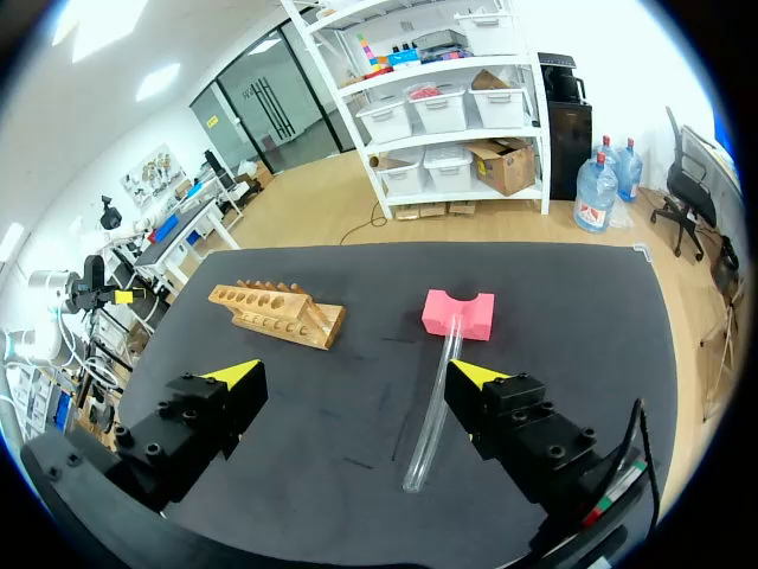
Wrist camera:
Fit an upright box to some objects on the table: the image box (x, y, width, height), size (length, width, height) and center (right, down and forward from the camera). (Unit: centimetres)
1. pink foam block: [422, 289, 72, 52]; [7.9, 4.1, 4.3]; [9.5, 4.0, 28.5] cm

